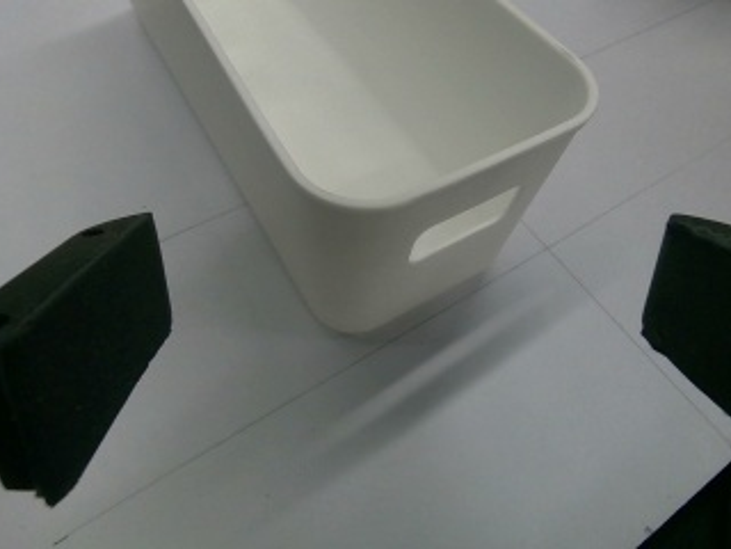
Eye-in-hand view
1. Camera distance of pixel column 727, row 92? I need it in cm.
Its depth is about 29.0 centimetres.
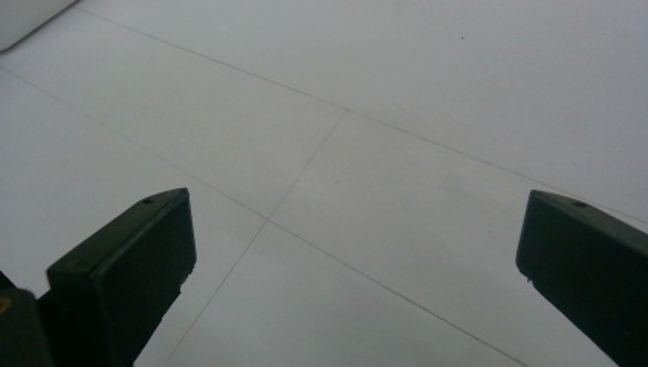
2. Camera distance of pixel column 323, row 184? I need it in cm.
Its depth is about 20.3 centimetres.
